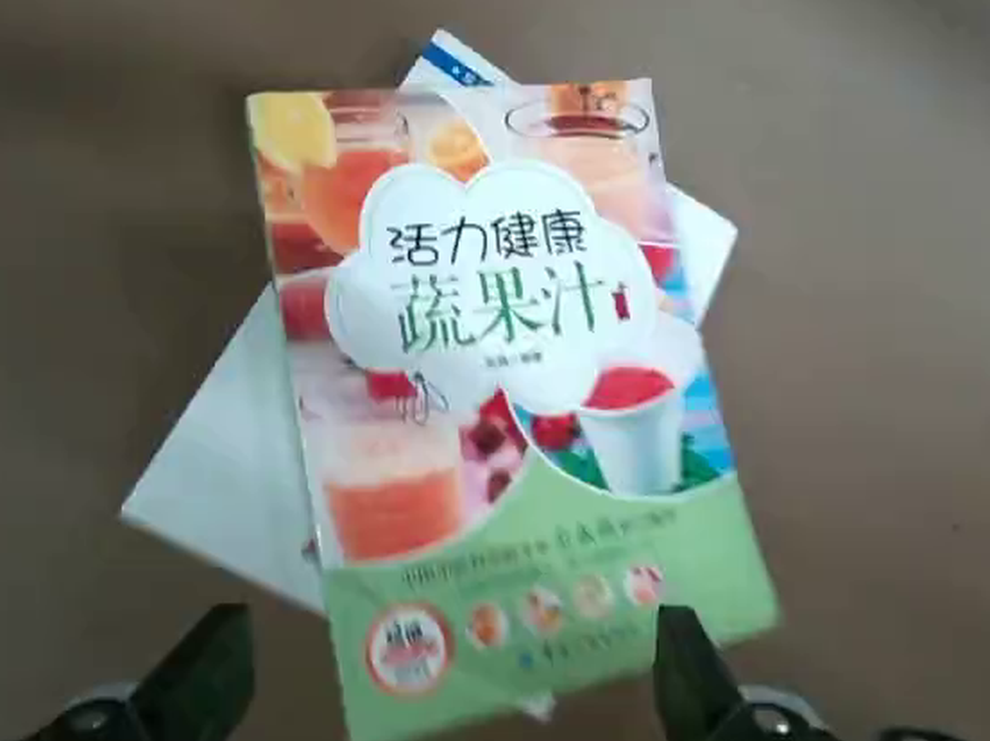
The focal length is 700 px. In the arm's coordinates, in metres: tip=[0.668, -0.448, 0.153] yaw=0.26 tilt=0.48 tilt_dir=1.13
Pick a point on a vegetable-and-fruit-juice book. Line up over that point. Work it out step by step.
Vegetable-and-fruit-juice book: at (523, 487)
Spot straight below the gripper: (390, 594)
Offset right in the image ≈ 0.050 m
Offset up in the image ≈ 0.040 m
Image right, in the arm's axes = (cos(yaw), sin(yaw)) = (cos(0.26), sin(0.26)) = (0.966, 0.257)
Image up, in the arm's axes = (-sin(yaw), cos(yaw)) = (-0.257, 0.966)
Move = offset right × image right + offset up × image up = 0.050 × (0.966, 0.257) + 0.040 × (-0.257, 0.966) = (0.038, 0.051) m
New position = tip + move = (0.668, -0.448) + (0.038, 0.051) = (0.706, -0.397) m
Length of the move = √(0.038² + 0.051²) = 0.064 m
Lined up already (within 0.02 m)? 0.064 ≥ 0.02, so no
